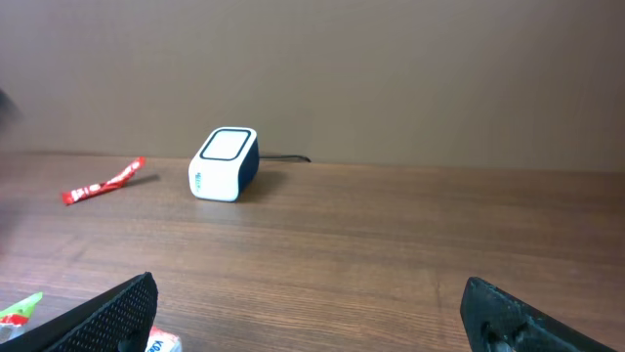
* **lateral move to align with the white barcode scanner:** Left by 13.6cm
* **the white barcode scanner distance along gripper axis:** 39.1cm
